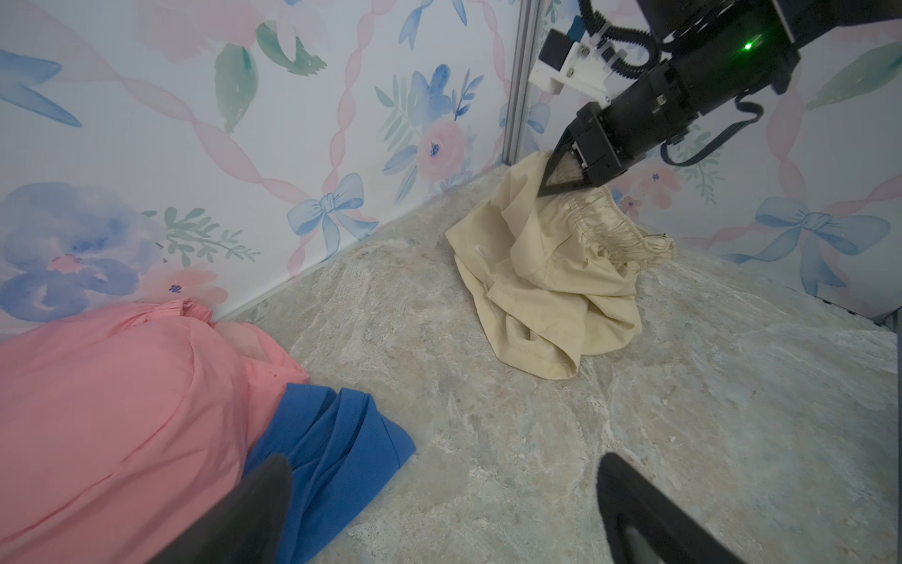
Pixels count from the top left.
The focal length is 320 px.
How far back from the lens is the royal blue cloth at pixel <346, 449>? Roughly is fine. Spell it out.
Answer: three hundred twenty-four millimetres
Give me the side offset to the royal blue cloth at pixel <346, 449>, measured from the fingertips. Roughly is fine. Spell it out.
Answer: left ninety-eight millimetres
